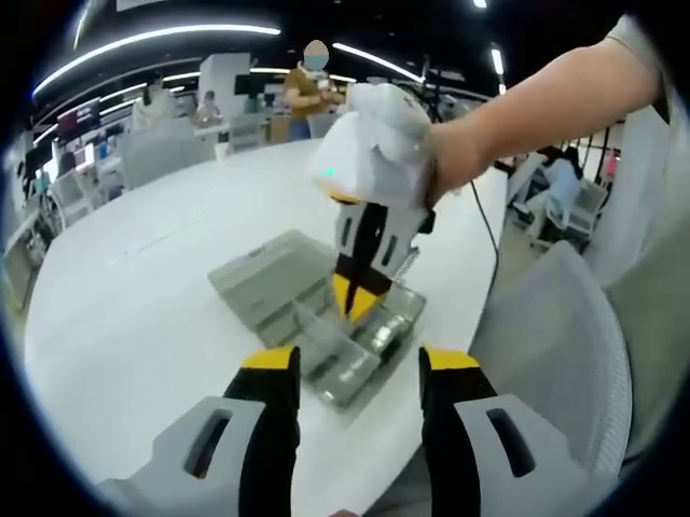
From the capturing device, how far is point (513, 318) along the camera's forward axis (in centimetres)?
25.6

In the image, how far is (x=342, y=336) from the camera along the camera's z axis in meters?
0.205

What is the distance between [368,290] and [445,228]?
38.3 cm

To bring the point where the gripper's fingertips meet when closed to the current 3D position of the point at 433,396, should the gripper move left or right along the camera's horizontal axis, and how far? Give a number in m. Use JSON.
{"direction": "right", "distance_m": 0.030}

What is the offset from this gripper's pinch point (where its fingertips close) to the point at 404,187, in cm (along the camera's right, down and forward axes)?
(3.3, -8.9, 0.8)

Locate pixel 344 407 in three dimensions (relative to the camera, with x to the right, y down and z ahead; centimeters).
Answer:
(-1.1, 15.7, 19.2)

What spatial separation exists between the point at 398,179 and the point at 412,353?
21.1 centimetres

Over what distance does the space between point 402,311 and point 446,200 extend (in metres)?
0.501

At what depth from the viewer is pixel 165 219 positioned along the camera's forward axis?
1.438 ft

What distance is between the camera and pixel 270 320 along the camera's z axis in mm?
221

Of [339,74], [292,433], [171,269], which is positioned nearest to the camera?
[292,433]

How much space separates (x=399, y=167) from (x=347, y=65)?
5.519m

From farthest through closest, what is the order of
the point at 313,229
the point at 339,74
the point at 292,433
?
1. the point at 339,74
2. the point at 313,229
3. the point at 292,433

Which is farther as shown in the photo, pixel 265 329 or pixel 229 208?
pixel 229 208

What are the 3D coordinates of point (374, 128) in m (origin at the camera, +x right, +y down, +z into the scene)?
(0.010, -0.064, 0.107)

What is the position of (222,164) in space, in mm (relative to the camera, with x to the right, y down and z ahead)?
(-586, -387, 841)

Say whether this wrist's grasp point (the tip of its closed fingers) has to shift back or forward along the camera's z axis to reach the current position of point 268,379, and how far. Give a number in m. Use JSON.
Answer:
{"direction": "back", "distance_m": 0.049}

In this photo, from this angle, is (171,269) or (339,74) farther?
(339,74)

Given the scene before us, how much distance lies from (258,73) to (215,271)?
448.8 centimetres

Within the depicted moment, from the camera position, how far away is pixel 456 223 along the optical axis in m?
0.544

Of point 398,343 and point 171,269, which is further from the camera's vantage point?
point 171,269

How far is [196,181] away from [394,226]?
2.649 ft

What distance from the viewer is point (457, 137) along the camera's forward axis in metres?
0.149

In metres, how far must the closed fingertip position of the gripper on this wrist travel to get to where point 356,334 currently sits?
0.153

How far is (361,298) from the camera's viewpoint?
20.6 cm

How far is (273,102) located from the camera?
10.921 feet

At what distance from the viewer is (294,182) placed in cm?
66.1
